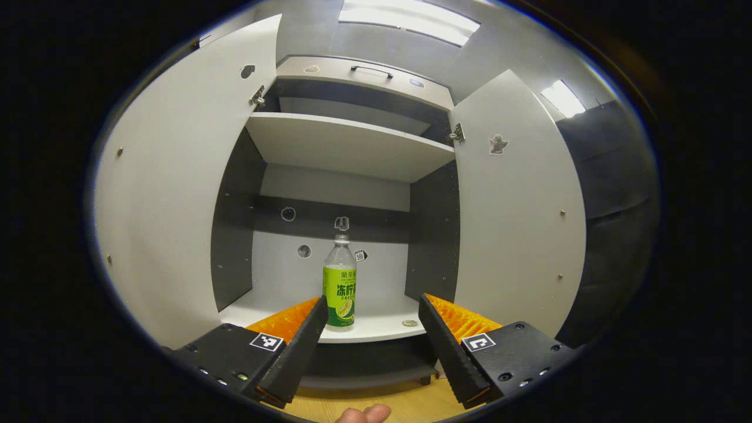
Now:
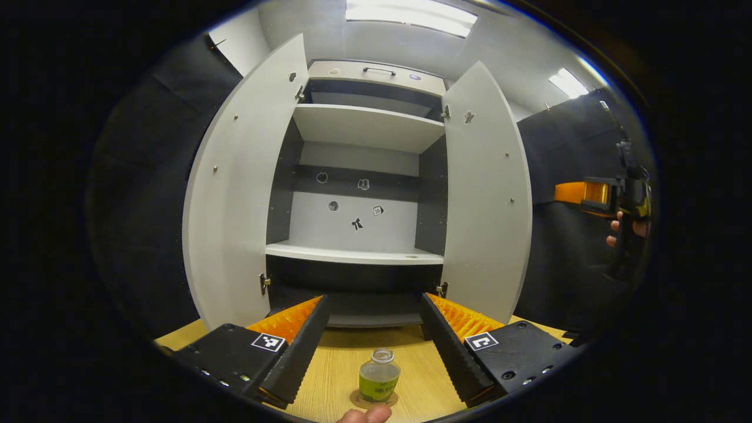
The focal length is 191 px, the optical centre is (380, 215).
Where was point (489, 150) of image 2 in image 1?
[533, 199]
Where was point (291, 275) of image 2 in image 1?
hidden
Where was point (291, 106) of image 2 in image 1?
[243, 113]
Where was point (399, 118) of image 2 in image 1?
[397, 138]
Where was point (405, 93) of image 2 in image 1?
[403, 103]
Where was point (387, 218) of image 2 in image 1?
[371, 265]
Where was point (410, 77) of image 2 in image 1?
[410, 83]
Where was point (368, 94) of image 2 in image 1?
[353, 103]
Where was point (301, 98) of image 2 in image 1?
[259, 104]
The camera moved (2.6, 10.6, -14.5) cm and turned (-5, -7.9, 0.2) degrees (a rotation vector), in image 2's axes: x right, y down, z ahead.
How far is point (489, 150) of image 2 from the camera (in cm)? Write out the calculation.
Match in image 1: (533, 199)
Lens distortion: too large to triangulate
Depth ≈ 31.5 cm
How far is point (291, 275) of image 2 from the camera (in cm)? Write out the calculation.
Match in image 1: hidden, so can't triangulate
Depth ≈ 60.0 cm
